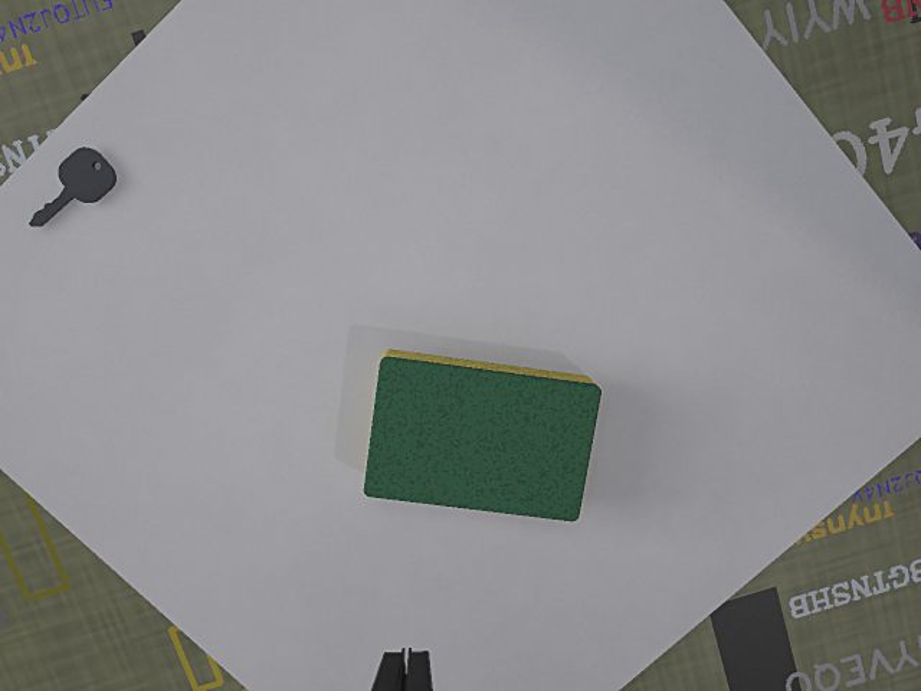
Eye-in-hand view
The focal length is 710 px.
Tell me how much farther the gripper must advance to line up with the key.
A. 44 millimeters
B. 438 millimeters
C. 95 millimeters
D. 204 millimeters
D. 204 millimeters
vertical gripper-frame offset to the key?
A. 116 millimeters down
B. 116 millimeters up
B. 116 millimeters up
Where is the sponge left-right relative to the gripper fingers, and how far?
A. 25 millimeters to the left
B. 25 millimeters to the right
B. 25 millimeters to the right
